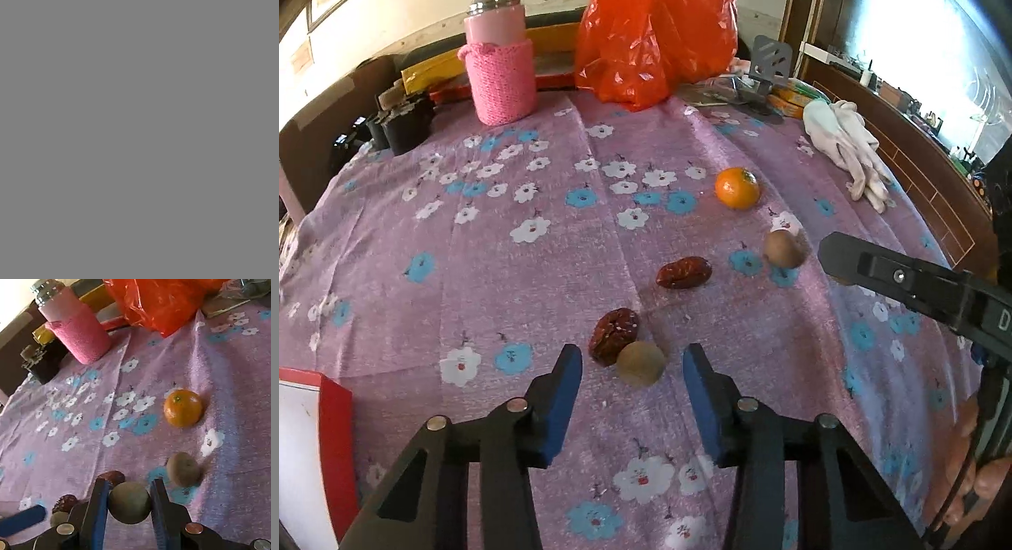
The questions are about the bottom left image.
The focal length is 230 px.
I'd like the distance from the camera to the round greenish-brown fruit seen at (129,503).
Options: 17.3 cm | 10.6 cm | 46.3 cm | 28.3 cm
10.6 cm
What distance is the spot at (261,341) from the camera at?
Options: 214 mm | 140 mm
214 mm
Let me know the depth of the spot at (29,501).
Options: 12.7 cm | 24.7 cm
24.7 cm
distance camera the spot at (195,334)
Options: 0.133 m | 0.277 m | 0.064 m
0.277 m
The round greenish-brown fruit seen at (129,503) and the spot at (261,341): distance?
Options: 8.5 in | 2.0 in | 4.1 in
8.5 in
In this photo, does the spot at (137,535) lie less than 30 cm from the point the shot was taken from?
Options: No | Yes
Yes
